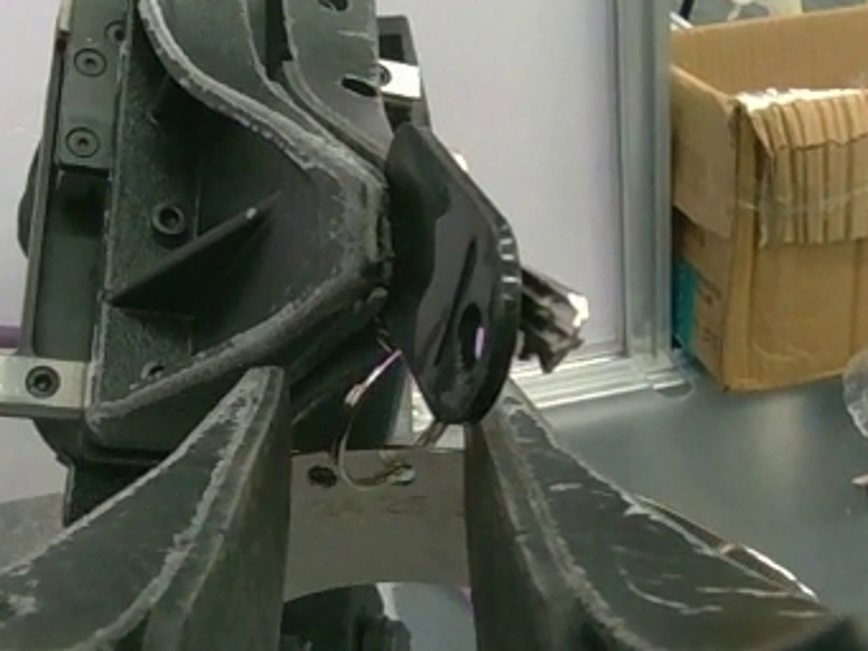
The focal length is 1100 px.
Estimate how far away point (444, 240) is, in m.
0.12
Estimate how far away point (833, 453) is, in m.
0.65
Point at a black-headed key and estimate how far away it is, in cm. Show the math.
Pixel: (451, 278)
Opposite edges: (451, 423), (455, 159)
Size in the image = sqrt((455 - 451)**2 + (423 - 159)**2) = 264 px
Actual size ~ 2.9 cm
Depth = focal length * actual size / size in the image = 1100 * 2.9 / 264 = 12.1 cm
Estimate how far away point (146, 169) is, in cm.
20.1
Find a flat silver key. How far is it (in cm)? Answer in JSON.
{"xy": [375, 520], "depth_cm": 17.4}
